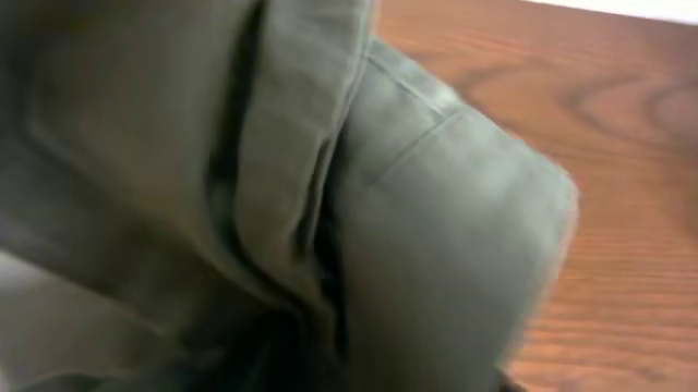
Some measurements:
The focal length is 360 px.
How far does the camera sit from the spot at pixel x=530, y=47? 33.3 centimeters
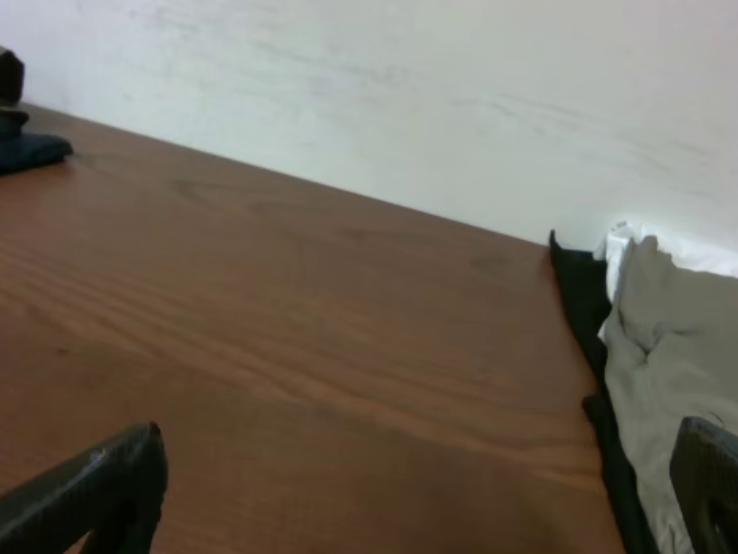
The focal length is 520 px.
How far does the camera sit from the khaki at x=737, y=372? 38.5 centimeters
